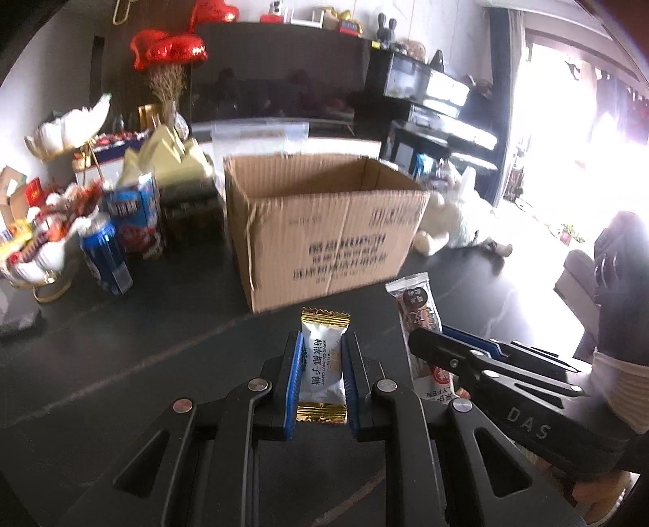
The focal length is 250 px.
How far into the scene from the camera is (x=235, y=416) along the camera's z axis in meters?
0.063

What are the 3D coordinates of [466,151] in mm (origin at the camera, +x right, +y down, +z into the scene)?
(1205, -1032, 1626)

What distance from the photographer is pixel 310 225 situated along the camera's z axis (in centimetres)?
24.3

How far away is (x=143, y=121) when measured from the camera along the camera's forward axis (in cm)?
100.1

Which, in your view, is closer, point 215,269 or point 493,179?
point 215,269

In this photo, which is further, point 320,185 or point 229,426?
point 320,185

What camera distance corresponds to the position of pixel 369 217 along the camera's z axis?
26.9 cm

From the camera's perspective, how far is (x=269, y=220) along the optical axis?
0.718 feet

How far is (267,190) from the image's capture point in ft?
1.143

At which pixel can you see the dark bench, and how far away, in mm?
[122,333], 239 mm

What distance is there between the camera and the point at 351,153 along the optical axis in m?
0.368

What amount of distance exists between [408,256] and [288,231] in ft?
0.929

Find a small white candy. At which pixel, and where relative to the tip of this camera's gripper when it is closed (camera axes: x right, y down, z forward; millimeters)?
(323, 359), offset (1, 6, -14)

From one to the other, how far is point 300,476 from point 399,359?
0.575ft

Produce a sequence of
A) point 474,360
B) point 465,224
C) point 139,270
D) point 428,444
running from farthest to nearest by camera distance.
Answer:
point 465,224 > point 139,270 > point 474,360 > point 428,444

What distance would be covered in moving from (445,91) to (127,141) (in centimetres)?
228.9

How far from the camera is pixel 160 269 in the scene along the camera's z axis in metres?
0.331

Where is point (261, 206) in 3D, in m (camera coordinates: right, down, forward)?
(-0.052, -0.059, 0.206)

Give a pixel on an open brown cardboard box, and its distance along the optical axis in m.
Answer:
[325,231], 0.258 m

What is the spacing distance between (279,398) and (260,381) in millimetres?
10
